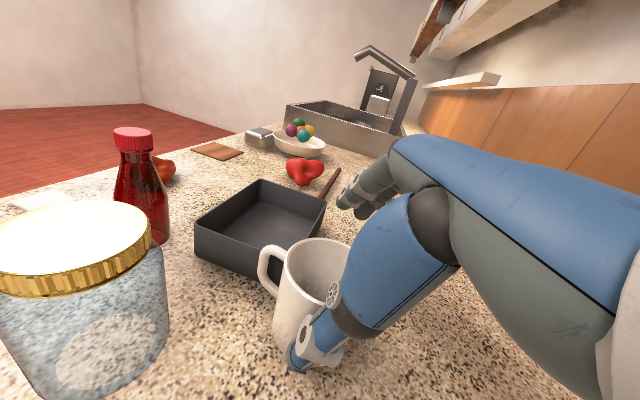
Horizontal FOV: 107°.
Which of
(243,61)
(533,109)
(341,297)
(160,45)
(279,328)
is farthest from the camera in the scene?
(160,45)

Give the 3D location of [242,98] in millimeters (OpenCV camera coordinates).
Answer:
(-1171, -1534, 3580)

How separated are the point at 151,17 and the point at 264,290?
482.4 cm

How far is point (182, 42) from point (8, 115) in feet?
7.024

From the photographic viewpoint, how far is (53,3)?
269.1 cm

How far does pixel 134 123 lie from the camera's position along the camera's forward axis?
316.0 cm

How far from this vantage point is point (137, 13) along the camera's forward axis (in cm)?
347.8

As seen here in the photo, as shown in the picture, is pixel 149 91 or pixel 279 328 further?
pixel 149 91

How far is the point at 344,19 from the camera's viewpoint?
2.855 meters

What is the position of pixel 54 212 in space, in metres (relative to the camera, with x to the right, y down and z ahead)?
(-0.180, 0.008, 0.160)

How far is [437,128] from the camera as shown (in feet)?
6.076

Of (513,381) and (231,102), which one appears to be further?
(231,102)

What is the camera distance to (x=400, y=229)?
11.2cm

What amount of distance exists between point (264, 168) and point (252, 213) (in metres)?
0.227

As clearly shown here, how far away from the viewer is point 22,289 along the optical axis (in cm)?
12.4

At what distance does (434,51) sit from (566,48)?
66.51 inches

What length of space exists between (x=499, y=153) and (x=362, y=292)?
978 mm

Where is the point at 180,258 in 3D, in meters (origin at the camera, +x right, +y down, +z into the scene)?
(-0.184, 0.077, 0.313)

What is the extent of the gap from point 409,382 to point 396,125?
0.952 m

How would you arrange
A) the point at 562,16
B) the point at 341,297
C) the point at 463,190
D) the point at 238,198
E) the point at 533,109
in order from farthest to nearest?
the point at 562,16 > the point at 533,109 > the point at 238,198 > the point at 341,297 > the point at 463,190

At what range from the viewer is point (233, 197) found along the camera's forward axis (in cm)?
37.3

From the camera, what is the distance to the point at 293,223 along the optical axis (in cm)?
43.8

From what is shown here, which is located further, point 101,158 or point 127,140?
point 101,158
